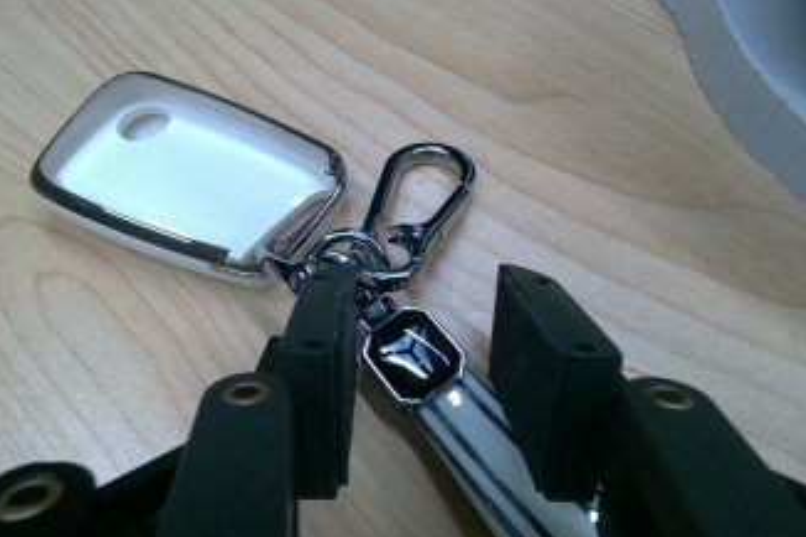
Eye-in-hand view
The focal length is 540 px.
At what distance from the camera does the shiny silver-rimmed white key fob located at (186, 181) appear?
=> ~12.3 centimetres
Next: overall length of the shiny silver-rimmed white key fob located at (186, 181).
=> ~6.5 centimetres
